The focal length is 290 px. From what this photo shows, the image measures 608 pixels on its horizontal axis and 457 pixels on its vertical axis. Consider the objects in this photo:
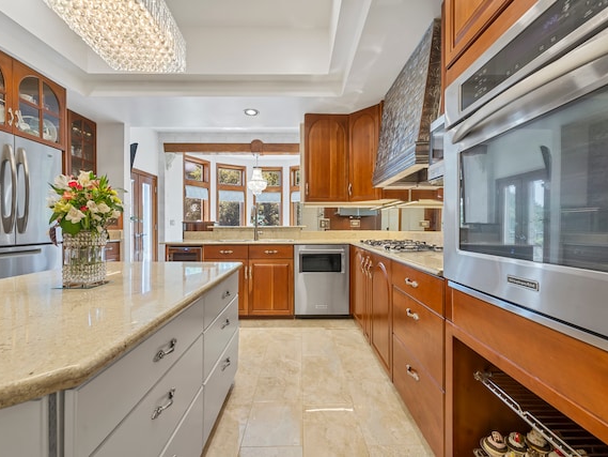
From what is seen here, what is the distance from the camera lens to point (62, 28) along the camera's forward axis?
257 cm

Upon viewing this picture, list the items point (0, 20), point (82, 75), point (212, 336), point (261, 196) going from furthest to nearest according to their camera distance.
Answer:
point (261, 196) > point (82, 75) > point (0, 20) > point (212, 336)

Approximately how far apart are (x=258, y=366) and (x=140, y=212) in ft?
13.0

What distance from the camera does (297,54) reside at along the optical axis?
9.34 ft

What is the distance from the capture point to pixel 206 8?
8.59 feet

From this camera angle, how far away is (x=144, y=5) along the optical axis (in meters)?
1.54

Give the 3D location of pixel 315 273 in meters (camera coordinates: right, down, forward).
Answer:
(0.14, 0.54, 3.53)

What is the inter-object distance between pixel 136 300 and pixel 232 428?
1076 mm

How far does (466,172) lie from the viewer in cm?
107

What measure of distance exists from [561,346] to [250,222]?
24.2 feet

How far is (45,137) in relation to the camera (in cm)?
274

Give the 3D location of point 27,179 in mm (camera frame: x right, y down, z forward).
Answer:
(-2353, -417, 2475)

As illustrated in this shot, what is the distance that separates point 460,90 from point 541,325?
2.68ft

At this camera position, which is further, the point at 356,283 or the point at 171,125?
the point at 171,125

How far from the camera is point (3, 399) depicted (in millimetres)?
448

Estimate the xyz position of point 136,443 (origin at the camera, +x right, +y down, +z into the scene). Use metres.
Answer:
(-0.43, 0.56, 0.75)

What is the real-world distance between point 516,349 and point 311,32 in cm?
306

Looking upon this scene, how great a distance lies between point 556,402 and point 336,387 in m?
1.58

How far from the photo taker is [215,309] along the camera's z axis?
1.50 m

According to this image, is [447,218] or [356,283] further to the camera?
[356,283]

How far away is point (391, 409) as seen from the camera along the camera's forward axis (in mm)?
1805

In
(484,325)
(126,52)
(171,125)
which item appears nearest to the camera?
(484,325)

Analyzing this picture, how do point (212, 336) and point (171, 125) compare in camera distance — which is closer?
point (212, 336)
